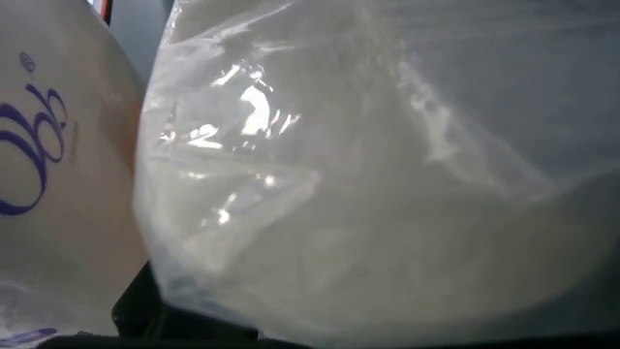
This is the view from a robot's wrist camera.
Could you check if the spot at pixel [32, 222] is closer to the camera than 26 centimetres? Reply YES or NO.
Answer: YES
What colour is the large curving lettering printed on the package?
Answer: Purple
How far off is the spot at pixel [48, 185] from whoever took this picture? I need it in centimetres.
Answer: 12.0
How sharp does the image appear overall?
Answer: The image appears soft and somewhat blurred, with little fine detail.
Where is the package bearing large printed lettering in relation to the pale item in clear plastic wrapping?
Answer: The package with lettering is to the left of the plastic-wrapped item.
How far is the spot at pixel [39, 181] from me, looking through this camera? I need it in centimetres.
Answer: 11.6
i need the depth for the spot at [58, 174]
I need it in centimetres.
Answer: 12.5
